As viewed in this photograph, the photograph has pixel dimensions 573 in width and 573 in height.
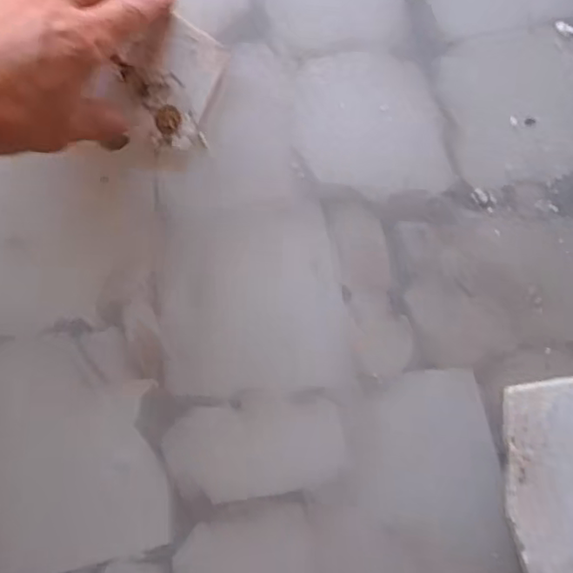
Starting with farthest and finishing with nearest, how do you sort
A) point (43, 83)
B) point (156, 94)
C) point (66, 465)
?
point (66, 465), point (156, 94), point (43, 83)

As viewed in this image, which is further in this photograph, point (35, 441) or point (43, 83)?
point (35, 441)

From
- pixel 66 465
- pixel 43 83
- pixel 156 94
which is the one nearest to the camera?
pixel 43 83

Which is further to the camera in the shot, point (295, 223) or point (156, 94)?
point (295, 223)

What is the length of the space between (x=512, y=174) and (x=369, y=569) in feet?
0.754

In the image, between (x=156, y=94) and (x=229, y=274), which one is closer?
(x=156, y=94)

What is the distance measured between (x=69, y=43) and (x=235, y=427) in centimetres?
22.7

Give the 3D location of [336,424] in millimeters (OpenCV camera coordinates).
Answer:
(26, 73, 381)

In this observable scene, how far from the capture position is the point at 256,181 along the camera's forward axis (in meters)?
0.382

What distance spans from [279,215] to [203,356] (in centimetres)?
9.3

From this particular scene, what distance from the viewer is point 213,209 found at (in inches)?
15.00

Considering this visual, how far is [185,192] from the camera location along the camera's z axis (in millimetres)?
378

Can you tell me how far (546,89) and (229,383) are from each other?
25.6cm

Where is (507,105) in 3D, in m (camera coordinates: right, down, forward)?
(0.135, -0.113, 0.392)

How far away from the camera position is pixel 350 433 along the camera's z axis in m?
0.383

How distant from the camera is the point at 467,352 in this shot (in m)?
0.401

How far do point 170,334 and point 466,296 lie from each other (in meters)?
0.177

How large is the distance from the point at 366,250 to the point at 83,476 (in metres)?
0.204

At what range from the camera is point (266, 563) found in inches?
14.55

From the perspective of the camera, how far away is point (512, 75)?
0.390 meters

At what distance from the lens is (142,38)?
1.088ft

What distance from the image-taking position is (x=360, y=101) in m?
0.395

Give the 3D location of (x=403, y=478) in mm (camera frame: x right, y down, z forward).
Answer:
(62, 100, 382)
